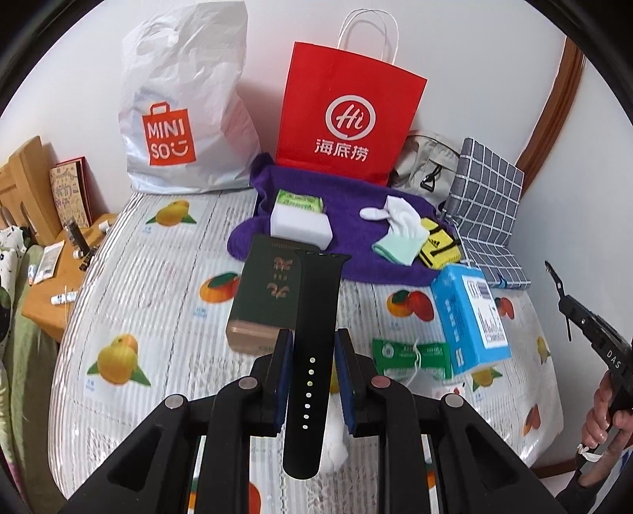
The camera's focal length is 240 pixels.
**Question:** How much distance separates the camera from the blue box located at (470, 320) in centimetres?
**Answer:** 26.6

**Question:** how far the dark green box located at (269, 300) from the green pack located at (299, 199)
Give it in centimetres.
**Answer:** 20.2

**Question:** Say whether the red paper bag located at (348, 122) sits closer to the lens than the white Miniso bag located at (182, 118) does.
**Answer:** no

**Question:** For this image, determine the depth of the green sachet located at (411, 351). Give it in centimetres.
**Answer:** 28.7

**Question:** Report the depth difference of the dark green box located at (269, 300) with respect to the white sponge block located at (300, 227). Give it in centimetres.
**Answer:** -9.0

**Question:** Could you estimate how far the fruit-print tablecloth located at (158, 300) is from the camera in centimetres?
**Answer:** 25.7

